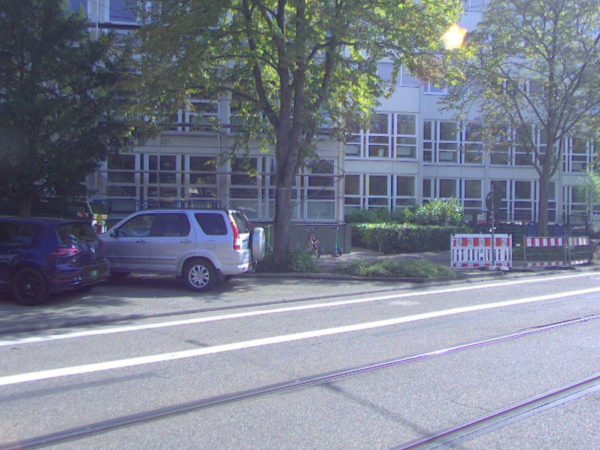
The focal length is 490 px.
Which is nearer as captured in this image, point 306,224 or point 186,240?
point 186,240

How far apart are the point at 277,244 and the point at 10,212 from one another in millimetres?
8934

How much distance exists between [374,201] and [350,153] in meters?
3.26

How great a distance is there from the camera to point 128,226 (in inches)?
408

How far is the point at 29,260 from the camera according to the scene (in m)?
7.90

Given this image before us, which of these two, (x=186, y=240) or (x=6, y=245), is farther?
(x=186, y=240)

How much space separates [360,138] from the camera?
101 ft

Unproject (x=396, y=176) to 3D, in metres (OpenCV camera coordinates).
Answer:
(6.64, -3.23, 34.33)

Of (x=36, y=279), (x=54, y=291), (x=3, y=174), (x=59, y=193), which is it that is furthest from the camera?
(x=59, y=193)

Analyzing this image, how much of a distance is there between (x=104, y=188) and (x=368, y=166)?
1613cm

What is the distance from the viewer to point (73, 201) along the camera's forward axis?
15.2 meters

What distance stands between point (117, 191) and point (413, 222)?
14.5 m

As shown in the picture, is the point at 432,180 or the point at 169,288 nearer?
the point at 169,288

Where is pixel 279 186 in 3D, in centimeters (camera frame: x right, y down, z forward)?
(-58, -100, 1320)

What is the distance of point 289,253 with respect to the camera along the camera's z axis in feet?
42.9

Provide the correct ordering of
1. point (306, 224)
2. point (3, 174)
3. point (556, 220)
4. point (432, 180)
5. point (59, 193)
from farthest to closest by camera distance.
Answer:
point (432, 180) > point (556, 220) > point (306, 224) > point (59, 193) > point (3, 174)

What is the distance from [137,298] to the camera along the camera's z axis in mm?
8613

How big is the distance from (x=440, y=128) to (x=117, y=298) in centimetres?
3174

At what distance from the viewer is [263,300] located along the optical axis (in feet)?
29.3

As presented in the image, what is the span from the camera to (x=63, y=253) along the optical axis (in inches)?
320

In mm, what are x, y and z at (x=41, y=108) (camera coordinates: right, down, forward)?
(-6334, -2746, 11510)

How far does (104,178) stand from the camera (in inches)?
832

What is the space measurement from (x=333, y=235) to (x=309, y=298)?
12.5m
